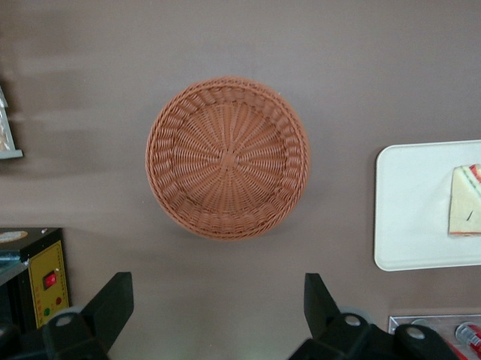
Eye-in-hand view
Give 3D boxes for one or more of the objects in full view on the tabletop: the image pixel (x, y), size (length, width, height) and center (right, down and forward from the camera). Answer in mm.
brown wicker basket: [228, 158], [284, 280, 59], [-23, -35, 545] mm

